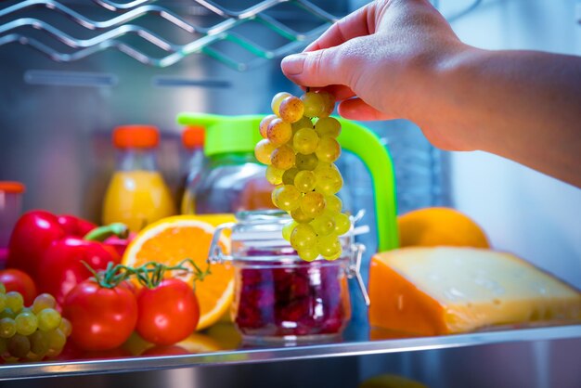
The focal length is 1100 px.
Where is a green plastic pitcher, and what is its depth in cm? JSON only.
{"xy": [348, 140], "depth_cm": 92.7}
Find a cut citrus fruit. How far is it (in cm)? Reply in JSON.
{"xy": [191, 247], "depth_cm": 87.7}
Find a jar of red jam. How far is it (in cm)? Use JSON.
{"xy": [286, 283], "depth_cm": 79.6}
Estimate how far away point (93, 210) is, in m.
1.025
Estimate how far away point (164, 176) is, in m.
1.044
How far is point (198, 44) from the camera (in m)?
1.028
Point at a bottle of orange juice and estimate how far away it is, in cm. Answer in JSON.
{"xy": [136, 180], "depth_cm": 100.5}
